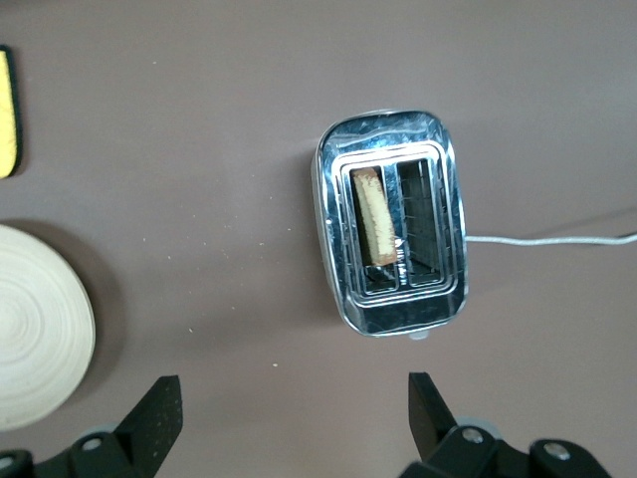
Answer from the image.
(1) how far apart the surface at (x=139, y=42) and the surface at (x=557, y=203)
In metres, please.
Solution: 0.681 metres.
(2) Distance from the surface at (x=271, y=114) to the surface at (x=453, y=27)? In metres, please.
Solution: 0.304 metres.
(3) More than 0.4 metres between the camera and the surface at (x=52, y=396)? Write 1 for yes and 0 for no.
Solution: 1
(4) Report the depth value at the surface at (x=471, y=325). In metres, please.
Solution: 0.626 metres.
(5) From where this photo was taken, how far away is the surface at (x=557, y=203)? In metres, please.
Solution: 0.613 metres.
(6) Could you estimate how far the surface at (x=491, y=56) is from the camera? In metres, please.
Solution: 0.582 metres.
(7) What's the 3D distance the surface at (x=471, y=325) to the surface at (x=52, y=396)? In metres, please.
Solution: 0.669 metres.
